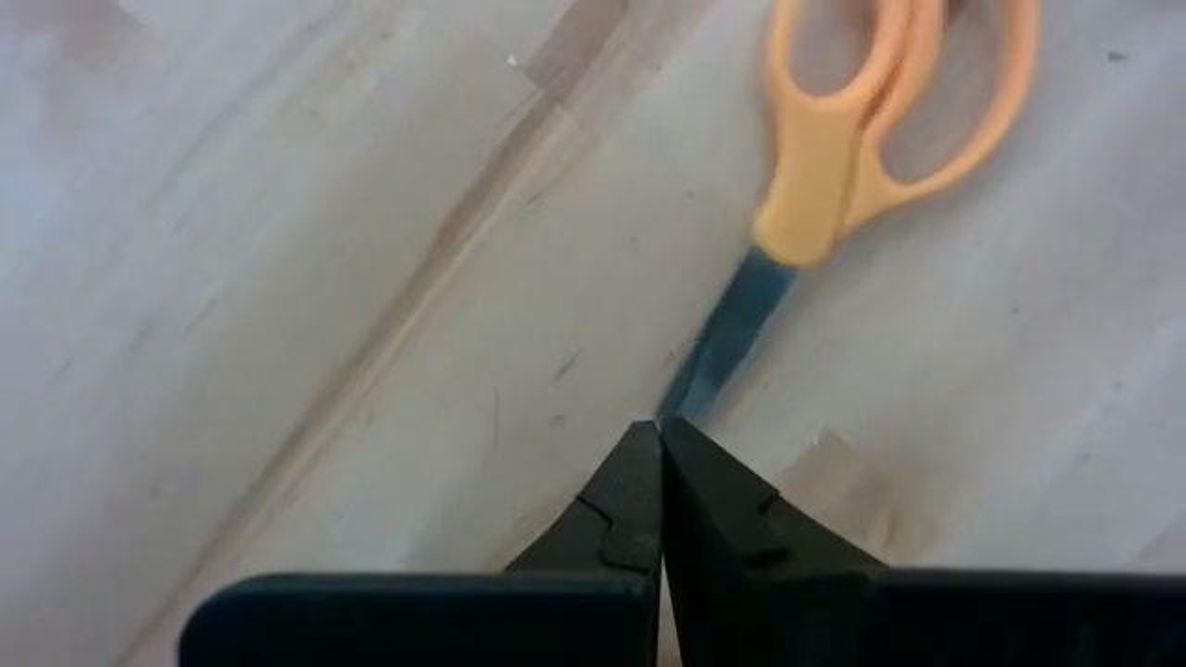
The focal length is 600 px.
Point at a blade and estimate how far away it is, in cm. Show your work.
Position in the image: (764, 278)
Edge pixels: (705, 327), (747, 354)
Span in the image = √((747 − 705)² + (354 − 327)²) = 50 px
Actual span ≈ 1.2 cm
Distance = focal length × actual span ÷ span in the image = 600 × 1.2 ÷ 50 = 14.4 cm
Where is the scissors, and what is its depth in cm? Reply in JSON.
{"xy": [834, 188], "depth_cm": 13.4}
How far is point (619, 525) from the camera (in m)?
0.066
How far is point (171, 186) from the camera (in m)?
0.135
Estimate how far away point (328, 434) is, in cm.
14.5
